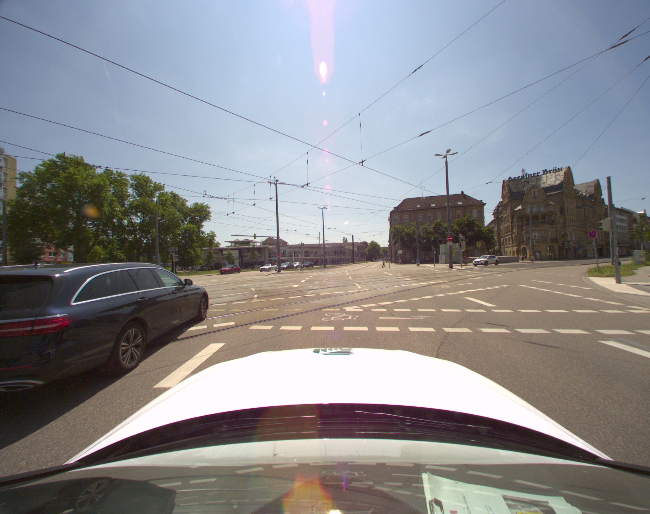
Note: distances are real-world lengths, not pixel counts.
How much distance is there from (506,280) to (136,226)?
56.5m

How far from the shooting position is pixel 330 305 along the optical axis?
770 centimetres

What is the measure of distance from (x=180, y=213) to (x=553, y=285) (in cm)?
6973

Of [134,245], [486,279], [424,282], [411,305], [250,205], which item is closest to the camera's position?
[411,305]

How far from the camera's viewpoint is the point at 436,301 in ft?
26.7

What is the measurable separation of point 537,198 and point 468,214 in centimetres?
2463

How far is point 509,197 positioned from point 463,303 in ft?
298

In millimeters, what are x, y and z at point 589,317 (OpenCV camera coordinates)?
(6158, 1454, 5758)

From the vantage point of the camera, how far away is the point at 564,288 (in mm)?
10662

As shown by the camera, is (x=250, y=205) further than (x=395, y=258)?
No

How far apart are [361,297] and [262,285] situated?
8.61 m

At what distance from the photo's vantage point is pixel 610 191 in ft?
64.6

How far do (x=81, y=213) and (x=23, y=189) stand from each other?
900cm

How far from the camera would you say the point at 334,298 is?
901 centimetres

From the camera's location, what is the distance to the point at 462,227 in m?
58.0

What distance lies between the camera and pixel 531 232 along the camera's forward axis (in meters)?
63.3

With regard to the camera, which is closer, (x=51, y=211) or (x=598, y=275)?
(x=598, y=275)

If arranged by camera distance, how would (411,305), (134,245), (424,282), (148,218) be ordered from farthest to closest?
(148,218) → (134,245) → (424,282) → (411,305)

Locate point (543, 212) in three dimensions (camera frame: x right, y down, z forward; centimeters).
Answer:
(5388, -1062, 6128)

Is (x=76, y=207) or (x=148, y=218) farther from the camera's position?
(x=148, y=218)

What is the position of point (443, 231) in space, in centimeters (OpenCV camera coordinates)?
(3225, -670, 6886)

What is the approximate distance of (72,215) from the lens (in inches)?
1561

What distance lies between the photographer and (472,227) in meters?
57.8
